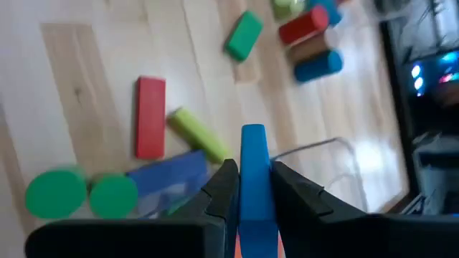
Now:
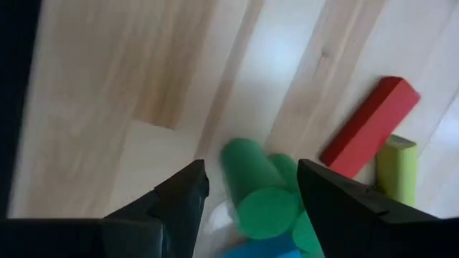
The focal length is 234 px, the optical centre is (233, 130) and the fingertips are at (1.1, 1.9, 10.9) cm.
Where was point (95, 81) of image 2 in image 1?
out of view
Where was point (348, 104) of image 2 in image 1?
[126, 109]
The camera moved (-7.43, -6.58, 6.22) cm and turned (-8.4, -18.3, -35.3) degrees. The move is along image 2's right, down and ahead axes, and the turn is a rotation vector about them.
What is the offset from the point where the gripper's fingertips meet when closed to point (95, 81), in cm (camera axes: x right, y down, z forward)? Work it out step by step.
Match in image 1: out of view, so can't triangulate
Depth ~ 12.8 cm
Right of the camera ~ -7.7 cm
Down from the camera ~ -2.7 cm
From the fingertips = (right, down, depth) - fingertips = (-7.7, -2.7, 12.8) - (1.1, 1.9, 10.9) = (-8.8, -4.6, 1.9) cm
Between the fingers? no
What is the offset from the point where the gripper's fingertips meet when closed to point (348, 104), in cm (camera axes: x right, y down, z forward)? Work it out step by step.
Match in image 1: (126, 109)
Lens distortion: small
With the camera's turn undone = (126, 109) rotated by (8.4, 18.3, 35.3) degrees = (241, 44)
Disparity in x = 241 - 348 = -107 px
Pixels from centre = 241 - 233 = 8 px
Depth = (focal length * move right - pixels from centre * move ahead) / disparity = (234 * (-7.43) - 8 * 6.22) / (-107) = (-1738.62 - 49.76) / (-107) = -1788.38 / (-107) = 16.7 cm
Right of the camera = (x - centre x) * depth / focal length = (348 - 233) * 16.7 / 234 = 8.2 cm
Down from the camera = (y - centre y) * depth / focal length = (104 - 130) * 16.7 / 234 = -1.9 cm
From the fingertips = (right, down, depth) - fingertips = (8.2, -1.9, 16.7) - (1.1, 1.9, 10.9) = (7.1, -3.8, 5.8) cm
Between the fingers? no
